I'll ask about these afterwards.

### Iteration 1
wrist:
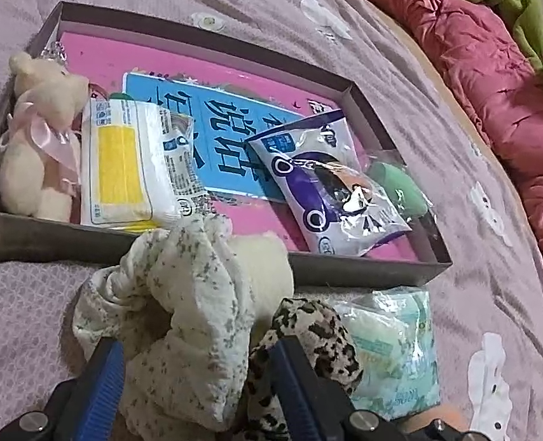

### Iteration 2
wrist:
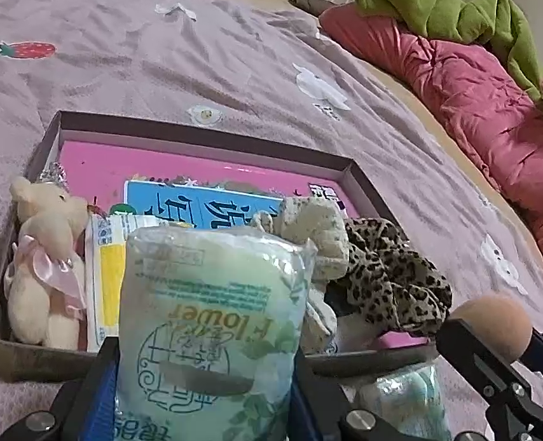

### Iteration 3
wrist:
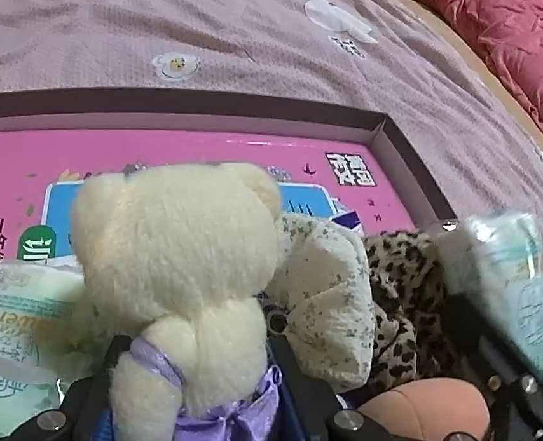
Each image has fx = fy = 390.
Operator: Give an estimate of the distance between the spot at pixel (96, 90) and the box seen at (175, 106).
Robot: About 5.1 cm
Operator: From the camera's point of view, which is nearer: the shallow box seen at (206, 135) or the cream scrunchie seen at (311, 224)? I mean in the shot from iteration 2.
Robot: The cream scrunchie
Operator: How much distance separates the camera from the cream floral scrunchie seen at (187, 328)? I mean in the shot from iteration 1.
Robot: About 11.1 cm
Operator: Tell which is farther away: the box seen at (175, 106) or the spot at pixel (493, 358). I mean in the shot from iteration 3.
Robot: The box seen at (175, 106)
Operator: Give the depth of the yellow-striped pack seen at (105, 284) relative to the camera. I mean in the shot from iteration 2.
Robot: About 19.5 cm
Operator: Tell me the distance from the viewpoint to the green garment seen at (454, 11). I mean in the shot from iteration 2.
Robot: About 92.7 cm
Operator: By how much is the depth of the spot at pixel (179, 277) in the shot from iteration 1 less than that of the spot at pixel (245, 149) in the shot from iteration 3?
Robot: 12.9 cm
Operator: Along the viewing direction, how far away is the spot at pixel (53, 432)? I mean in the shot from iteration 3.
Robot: About 6.2 cm
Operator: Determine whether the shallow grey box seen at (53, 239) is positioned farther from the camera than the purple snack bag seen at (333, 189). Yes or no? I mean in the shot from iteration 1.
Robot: No
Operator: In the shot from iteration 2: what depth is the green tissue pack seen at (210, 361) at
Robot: About 9.5 cm
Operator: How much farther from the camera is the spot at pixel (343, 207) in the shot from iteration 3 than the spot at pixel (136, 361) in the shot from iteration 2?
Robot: 15.2 cm
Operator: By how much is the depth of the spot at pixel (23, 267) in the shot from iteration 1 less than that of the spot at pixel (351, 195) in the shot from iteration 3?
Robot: 11.2 cm
